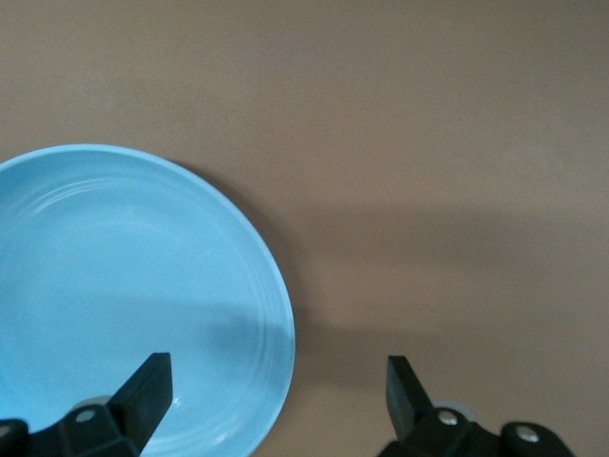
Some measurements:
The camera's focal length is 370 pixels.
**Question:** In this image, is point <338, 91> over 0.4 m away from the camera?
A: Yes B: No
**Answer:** B

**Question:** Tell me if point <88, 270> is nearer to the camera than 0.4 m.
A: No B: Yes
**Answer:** B

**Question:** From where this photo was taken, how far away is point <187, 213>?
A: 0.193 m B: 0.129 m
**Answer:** A

